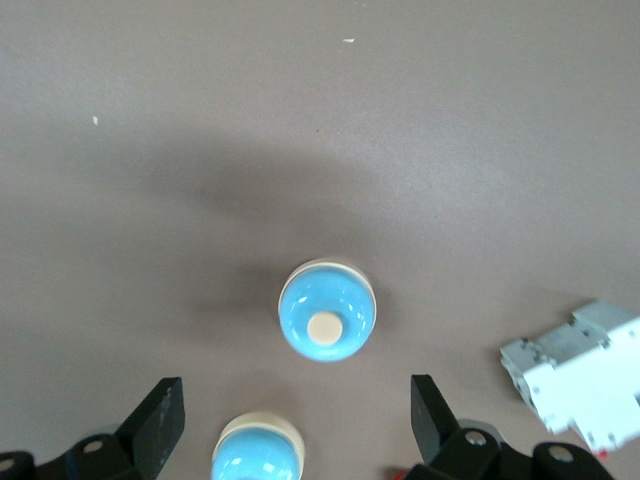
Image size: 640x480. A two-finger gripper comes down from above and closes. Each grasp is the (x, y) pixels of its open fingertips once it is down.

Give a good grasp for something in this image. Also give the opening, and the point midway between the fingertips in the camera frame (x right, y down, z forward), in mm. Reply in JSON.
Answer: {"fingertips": [[266, 298], [389, 314]], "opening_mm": 78, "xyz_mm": [3, 41, 245]}

